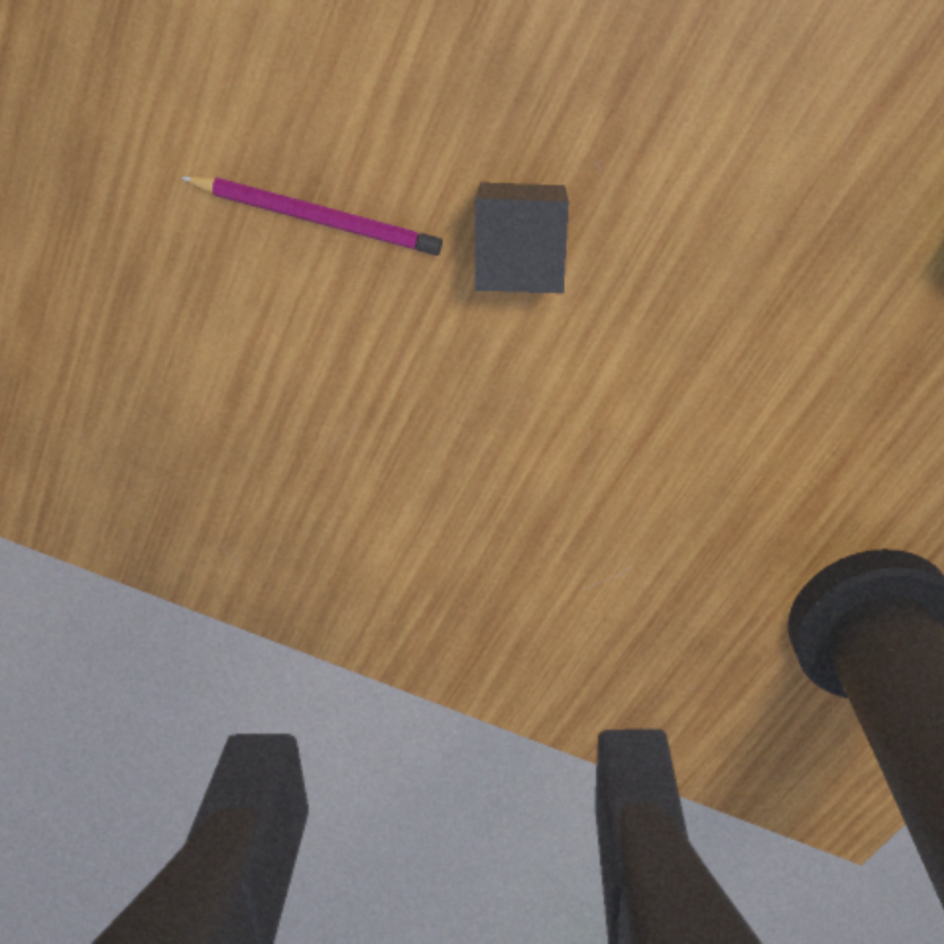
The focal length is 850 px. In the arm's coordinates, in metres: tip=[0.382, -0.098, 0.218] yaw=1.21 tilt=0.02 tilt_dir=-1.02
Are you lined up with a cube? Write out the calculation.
Cube: at (520, 236)
Where the gripper would land: (501, 270)
Gap right in the image ≈ 0.007 m
Gap up in the image ≈ 0.013 m
Image right, in the arm's axes = (cos(yaw), sin(yaw)) = (cos(1.21), sin(1.21)) = (0.353, 0.936)
Image up, in the arm's axes = (-sin(yaw), cos(yaw)) = (-0.936, 0.353)
Move = gap right * image right + gap up * image up = 0.007 * (0.353, 0.936) + 0.013 * (-0.936, 0.353) = (-0.010, 0.011) m
Goal = tip + move = (0.382, -0.098) + (-0.010, 0.011) = (0.372, -0.087) m
Length of the move = sqrt((-0.010)^2 + 0.011^2) = 0.015 m
Lined up (within 0.02 m)? 0.015 < 0.02, so yes
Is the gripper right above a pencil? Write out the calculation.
Pencil: at (319, 215)
Where the gripper would land: (501, 270)
Gap right in the image ≈ -0.078 m
Gap up in the image ≈ 0.016 m
Image right, in the arm's axes = (cos(yaw), sin(yaw)) = (cos(1.21), sin(1.21)) = (0.353, 0.936)
Image up, in the arm's axes = (-sin(yaw), cos(yaw)) = (-0.936, 0.353)
Move = gap right * image right + gap up * image up = -0.078 * (0.353, 0.936) + 0.016 * (-0.936, 0.353) = (-0.043, -0.067) m
Goal = tip + move = (0.382, -0.098) + (-0.043, -0.067) = (0.339, -0.165) m
Length of the move = sqrt((-0.043)^2 + (-0.067)^2) = 0.080 m
Lined up (within 0.02 m)? 0.080 >= 0.02, so no
